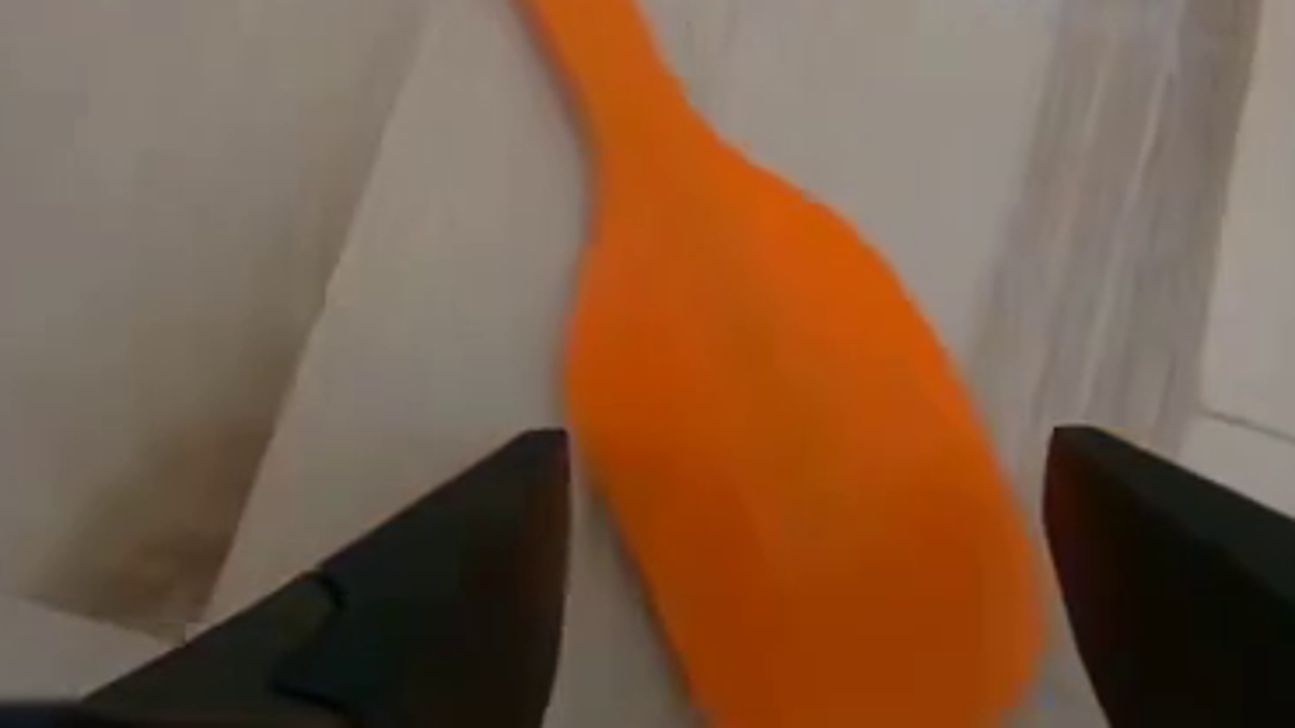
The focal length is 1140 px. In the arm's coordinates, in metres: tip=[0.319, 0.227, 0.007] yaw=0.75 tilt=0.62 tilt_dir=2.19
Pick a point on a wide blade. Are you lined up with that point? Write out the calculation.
Wide blade: at (792, 533)
Spot straight below the gripper: (786, 480)
Gap right in the image ~ 0.001 m
Gap up in the image ~ -0.005 m
Image right, in the arm's axes = (cos(yaw), sin(yaw)) = (cos(0.75), sin(0.75)) = (0.732, 0.682)
Image up, in the arm's axes = (-sin(yaw), cos(yaw)) = (-0.682, 0.732)
Move = gap right * image right + gap up * image up = 0.001 * (0.732, 0.682) + (-0.005) * (-0.682, 0.732) = (0.004, -0.003) m
Goal = tip + move = (0.319, 0.227) + (0.004, -0.003) = (0.323, 0.224) m
Distance to move = sqrt(0.004**2 + (-0.003)**2) = 0.005 m
Lined up (within 0.02 m)? 0.005 < 0.02, so yes
